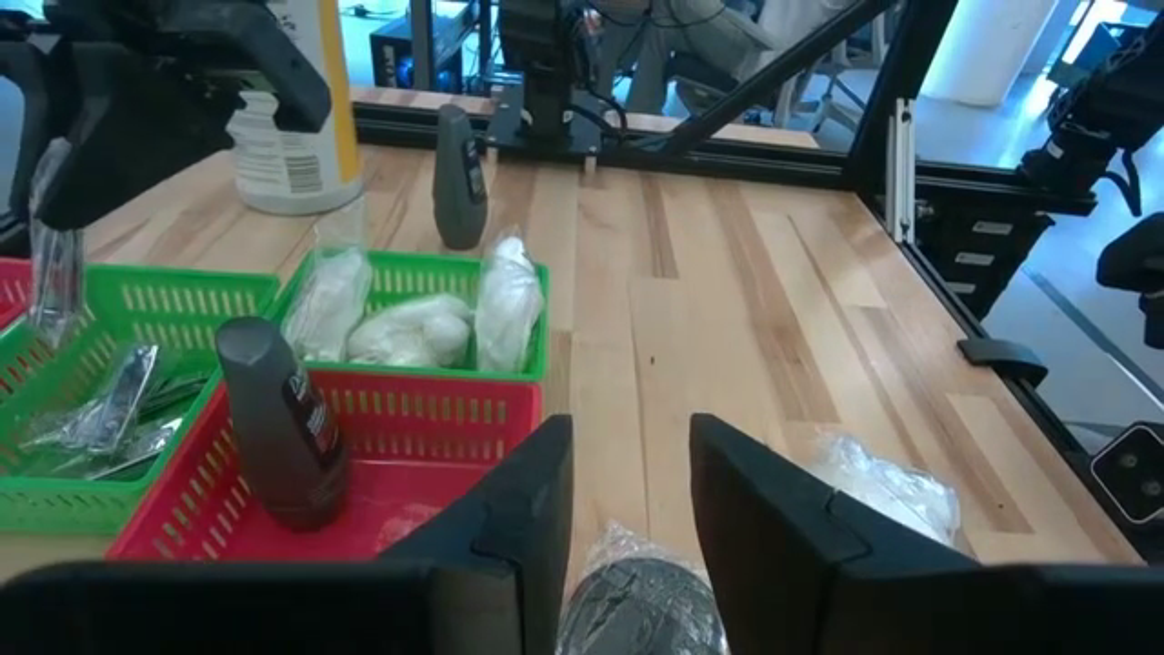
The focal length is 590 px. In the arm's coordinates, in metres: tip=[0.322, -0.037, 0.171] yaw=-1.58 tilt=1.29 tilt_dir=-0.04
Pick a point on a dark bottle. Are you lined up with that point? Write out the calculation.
Dark bottle: pixel (293, 455)
Where the gripper would land, going straight down: below the image
Error right in the image ≈ -0.122 m
Error up in the image ≈ 0.089 m
Image right, in the arm's axes = (cos(yaw), sin(yaw)) = (cos(-1.58), sin(-1.58)) = (-0.009, -1.000)
Image up, in the arm's axes = (-sin(yaw), cos(yaw)) = (1.000, -0.009)
Move = error right × image right + error up × image up = -0.122 × (-0.009, -1.000) + 0.089 × (1.000, -0.009) = (0.090, 0.121) m
Target = tip + move = (0.322, -0.037) + (0.090, 0.121) = (0.412, 0.084) m
Distance to move = √(0.090² + 0.121²) = 0.151 m
Lined up (within 0.02 m)? 0.151 ≥ 0.02, so no
